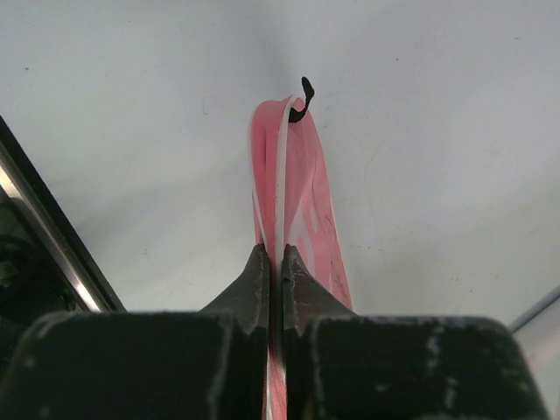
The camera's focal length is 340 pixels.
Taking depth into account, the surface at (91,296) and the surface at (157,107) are 20.6 cm apart.
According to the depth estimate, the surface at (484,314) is 57.9 cm from the camera.
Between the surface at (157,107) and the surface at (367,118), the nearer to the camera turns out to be the surface at (157,107).
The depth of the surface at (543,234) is 55.2 cm.
